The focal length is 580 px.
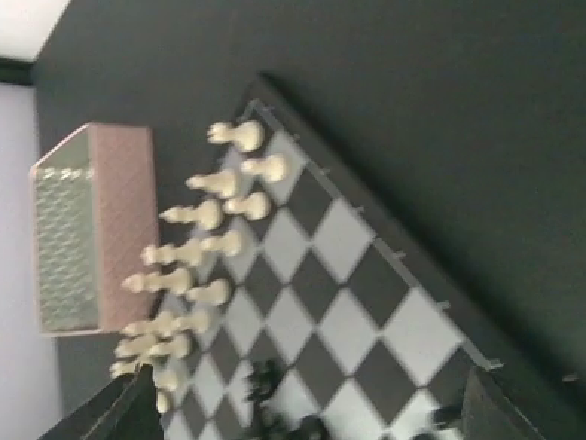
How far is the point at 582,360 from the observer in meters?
0.220

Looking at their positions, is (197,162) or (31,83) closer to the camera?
(197,162)

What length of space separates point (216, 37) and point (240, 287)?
0.599ft

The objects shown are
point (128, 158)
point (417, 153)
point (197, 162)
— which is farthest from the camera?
point (128, 158)

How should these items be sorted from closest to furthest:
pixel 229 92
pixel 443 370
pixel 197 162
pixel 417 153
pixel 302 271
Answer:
pixel 443 370 < pixel 417 153 < pixel 302 271 < pixel 229 92 < pixel 197 162

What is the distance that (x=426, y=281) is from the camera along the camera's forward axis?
0.257m

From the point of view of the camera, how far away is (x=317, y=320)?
31.0 centimetres

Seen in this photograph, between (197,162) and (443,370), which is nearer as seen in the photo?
(443,370)

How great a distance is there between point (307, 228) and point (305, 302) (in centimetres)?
4.0

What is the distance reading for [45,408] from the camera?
73.3cm

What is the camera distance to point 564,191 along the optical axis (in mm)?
225

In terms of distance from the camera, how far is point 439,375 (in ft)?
0.824

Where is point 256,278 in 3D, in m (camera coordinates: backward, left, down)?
(-0.351, 0.022, 0.035)

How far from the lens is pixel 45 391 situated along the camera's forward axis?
0.739m

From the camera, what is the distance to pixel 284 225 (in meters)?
0.331

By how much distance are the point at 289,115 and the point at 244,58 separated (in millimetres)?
83

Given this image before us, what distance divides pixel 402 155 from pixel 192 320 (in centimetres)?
19.0

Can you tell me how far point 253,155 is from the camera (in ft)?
1.163

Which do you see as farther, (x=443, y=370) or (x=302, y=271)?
(x=302, y=271)

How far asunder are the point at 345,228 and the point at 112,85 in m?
0.364

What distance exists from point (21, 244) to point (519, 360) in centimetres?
70.6

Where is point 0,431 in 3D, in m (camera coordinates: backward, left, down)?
(-0.696, 0.348, 0.252)

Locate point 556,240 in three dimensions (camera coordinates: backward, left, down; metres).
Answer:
(-0.227, -0.103, 0.008)
